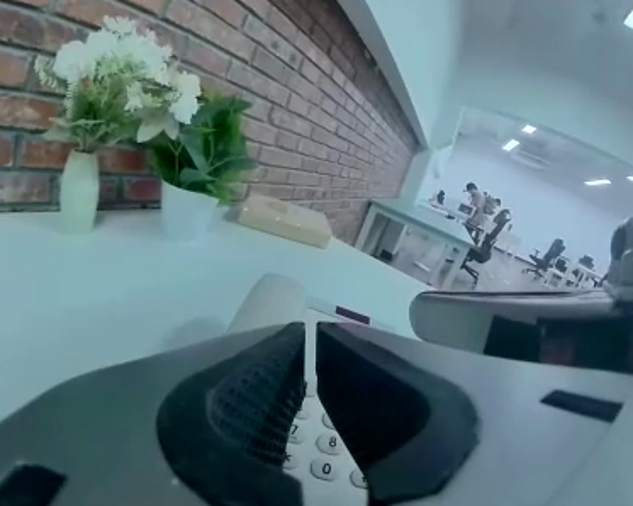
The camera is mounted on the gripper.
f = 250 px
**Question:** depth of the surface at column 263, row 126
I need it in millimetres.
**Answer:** The depth is 638 mm.

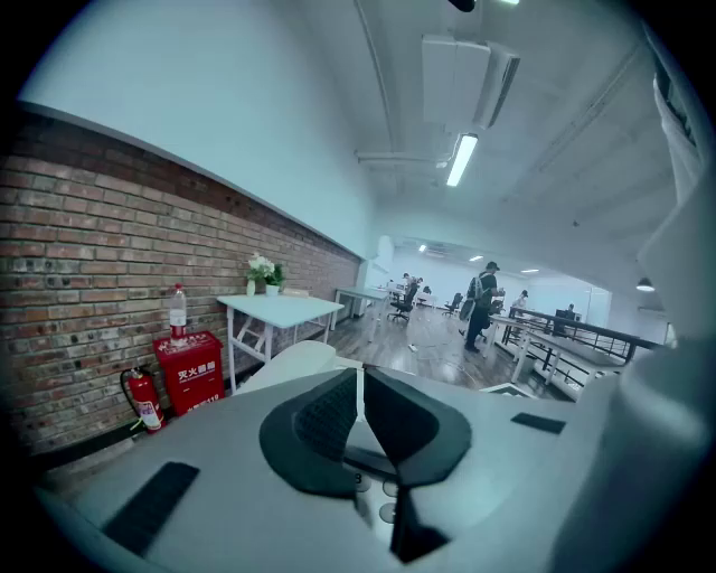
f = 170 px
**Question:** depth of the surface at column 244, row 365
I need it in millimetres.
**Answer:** The depth is 1193 mm.

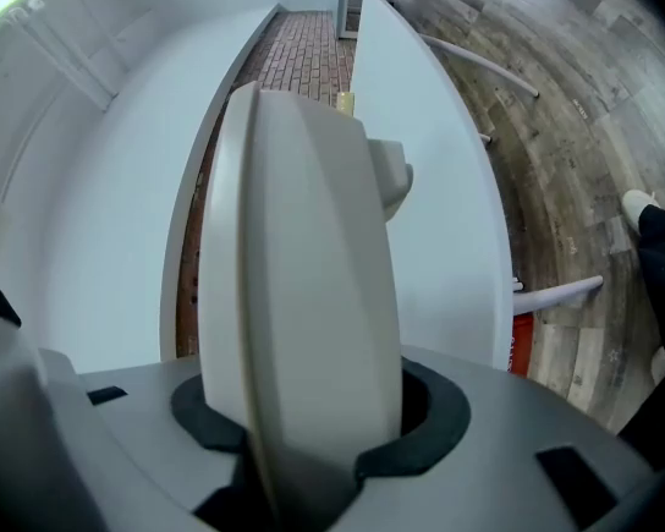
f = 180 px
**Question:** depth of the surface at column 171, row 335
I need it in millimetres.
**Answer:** The depth is 562 mm.

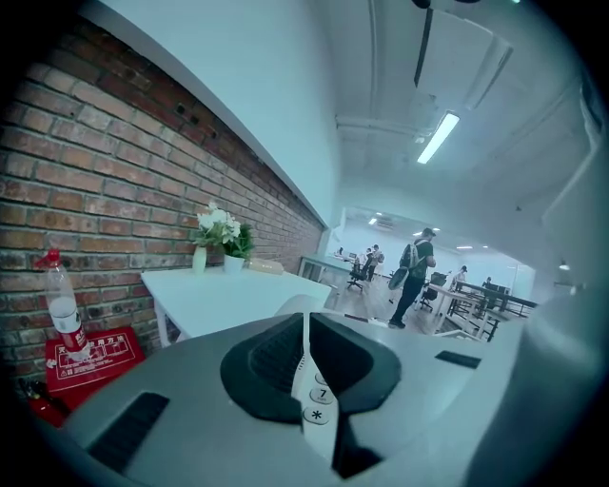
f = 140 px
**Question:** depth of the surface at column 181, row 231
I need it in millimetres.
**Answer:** The depth is 503 mm.

